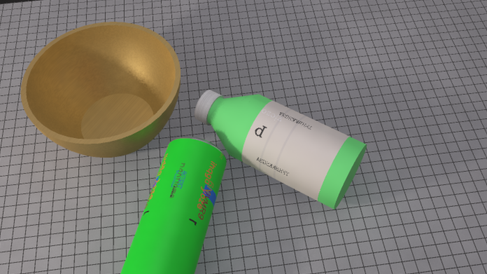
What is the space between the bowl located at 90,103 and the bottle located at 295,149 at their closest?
1.8 cm

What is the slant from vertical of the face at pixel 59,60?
15°

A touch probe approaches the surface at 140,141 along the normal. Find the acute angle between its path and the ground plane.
18°

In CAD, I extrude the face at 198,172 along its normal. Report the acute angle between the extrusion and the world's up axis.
25°

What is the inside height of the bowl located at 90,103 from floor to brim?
6.5 cm

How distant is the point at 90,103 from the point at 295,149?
21.9 cm

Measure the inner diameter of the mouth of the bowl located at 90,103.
12.7 cm

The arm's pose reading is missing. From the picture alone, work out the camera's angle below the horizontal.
56°

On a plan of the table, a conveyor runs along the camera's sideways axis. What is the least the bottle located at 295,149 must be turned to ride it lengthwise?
31°

